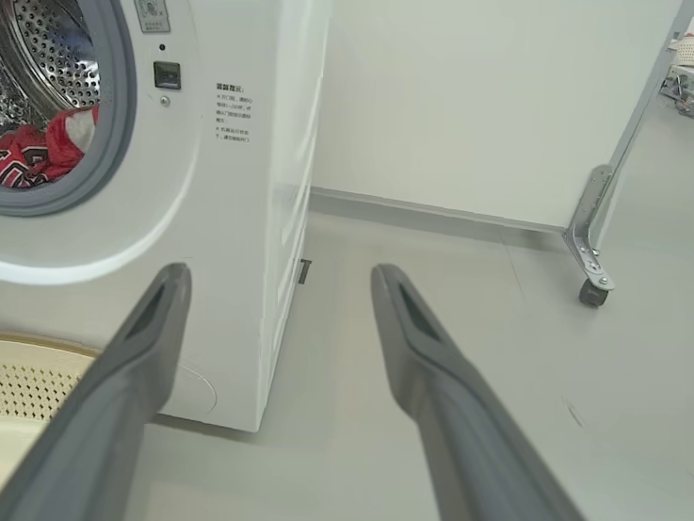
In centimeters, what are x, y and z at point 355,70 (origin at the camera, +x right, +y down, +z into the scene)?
(1.6, -35.6, 86.7)

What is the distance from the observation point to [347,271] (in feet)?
3.001

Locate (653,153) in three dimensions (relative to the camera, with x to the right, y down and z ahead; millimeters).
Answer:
(1053, -377, 1781)

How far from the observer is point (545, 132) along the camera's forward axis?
92.0cm

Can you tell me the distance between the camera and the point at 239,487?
0.537 m

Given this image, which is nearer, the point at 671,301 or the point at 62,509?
the point at 62,509

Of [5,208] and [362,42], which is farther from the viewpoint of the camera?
[362,42]

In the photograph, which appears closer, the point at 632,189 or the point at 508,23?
the point at 508,23

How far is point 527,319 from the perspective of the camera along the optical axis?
90.3cm

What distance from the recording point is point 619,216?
1.310 m

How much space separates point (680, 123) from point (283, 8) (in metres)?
2.348

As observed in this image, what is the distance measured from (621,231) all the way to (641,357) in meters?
0.472

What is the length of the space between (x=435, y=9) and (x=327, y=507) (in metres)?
0.767

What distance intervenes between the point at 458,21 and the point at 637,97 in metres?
0.338

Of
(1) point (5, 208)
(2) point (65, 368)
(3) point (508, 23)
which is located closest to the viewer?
(1) point (5, 208)

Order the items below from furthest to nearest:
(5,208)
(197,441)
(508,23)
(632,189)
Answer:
(632,189), (508,23), (197,441), (5,208)

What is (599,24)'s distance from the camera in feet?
2.618

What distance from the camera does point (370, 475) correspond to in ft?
1.940

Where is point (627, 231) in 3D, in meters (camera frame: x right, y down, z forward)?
(0.670, -0.074, 1.247)

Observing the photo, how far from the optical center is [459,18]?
80.3cm

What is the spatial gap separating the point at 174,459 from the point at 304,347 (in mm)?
260

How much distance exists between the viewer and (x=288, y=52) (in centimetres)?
33.1

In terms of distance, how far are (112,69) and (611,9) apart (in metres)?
0.795
